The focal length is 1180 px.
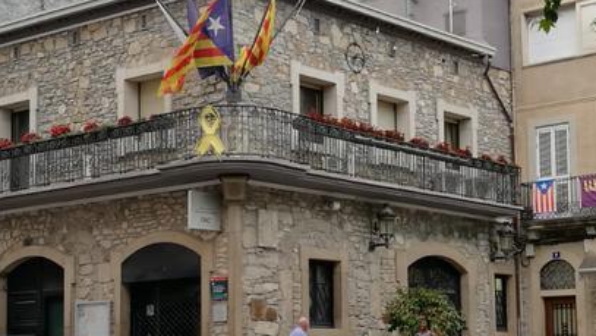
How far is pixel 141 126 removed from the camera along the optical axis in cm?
2272

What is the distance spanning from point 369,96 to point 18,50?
7863mm

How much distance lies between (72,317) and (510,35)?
13.2 m

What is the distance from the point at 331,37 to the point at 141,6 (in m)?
3.92

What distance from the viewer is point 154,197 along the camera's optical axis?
23.3 meters

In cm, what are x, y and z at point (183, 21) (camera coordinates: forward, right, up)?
(2333, -220, 283)

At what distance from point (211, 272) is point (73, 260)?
12.6 feet

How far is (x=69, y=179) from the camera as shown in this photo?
78.2 feet

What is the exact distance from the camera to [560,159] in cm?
2914

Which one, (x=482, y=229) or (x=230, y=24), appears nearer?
(x=230, y=24)

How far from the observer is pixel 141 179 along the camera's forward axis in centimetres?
2239

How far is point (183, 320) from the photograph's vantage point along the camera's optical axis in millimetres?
23161

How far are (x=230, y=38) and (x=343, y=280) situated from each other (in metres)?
5.55

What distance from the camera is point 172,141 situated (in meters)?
22.2

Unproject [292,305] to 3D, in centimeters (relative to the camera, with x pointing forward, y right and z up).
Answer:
(2254, -11, -263)

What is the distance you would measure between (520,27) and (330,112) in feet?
25.4

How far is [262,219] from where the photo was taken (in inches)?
874

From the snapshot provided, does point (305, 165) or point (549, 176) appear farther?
point (549, 176)

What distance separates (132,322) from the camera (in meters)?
24.0

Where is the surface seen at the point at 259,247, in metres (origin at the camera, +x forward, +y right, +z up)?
(22.09, -0.71, -1.48)
